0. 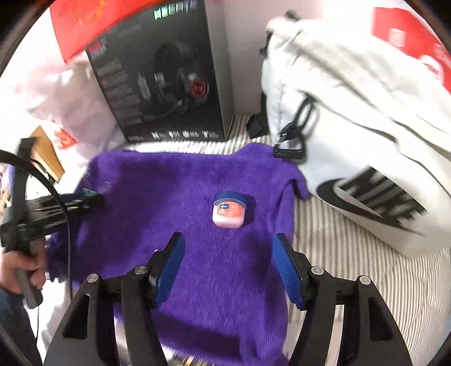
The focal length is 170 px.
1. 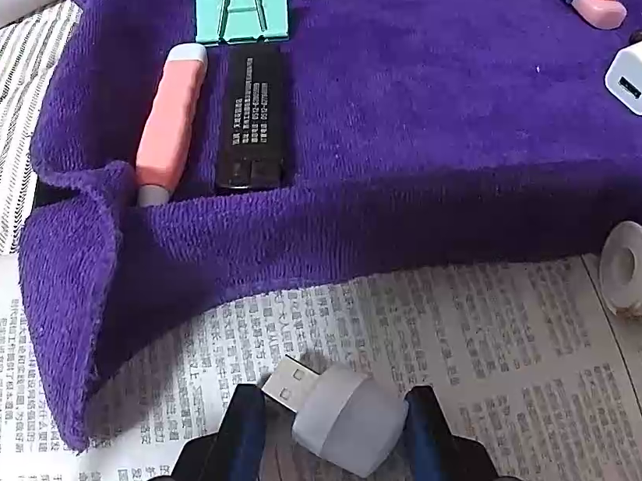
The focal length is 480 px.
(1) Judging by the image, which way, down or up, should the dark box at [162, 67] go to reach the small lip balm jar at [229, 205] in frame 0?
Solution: down
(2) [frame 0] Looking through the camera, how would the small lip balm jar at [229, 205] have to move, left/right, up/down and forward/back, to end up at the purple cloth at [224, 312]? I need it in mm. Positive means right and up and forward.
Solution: (-4, -99, -44)
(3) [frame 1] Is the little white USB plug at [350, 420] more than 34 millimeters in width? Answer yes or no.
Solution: No
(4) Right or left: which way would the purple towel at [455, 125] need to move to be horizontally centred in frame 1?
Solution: left
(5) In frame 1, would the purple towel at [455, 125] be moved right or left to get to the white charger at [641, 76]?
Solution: right
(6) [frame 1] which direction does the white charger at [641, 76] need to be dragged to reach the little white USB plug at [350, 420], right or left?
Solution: left
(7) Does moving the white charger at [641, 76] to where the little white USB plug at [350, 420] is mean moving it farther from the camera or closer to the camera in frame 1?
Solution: closer
